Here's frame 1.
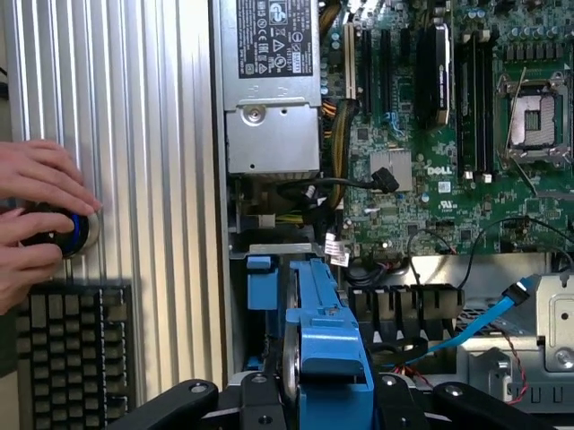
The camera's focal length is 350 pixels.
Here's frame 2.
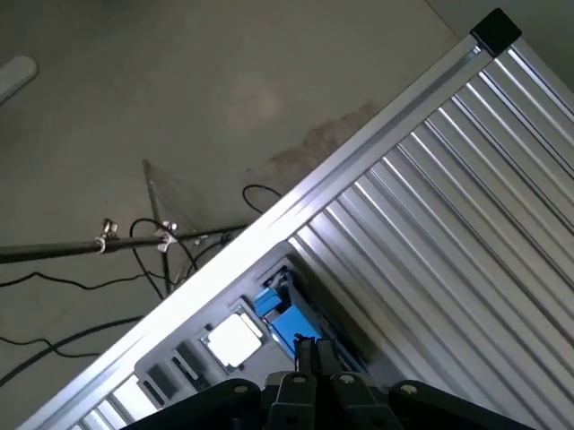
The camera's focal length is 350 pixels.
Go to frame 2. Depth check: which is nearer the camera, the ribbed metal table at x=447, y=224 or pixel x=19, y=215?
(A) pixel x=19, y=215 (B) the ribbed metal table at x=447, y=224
B
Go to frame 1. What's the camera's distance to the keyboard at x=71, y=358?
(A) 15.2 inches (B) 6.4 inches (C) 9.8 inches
A
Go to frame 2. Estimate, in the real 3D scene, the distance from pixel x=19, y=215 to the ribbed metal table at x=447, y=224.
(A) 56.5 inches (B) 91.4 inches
A
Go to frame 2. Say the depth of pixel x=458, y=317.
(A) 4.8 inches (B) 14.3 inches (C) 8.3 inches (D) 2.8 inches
B
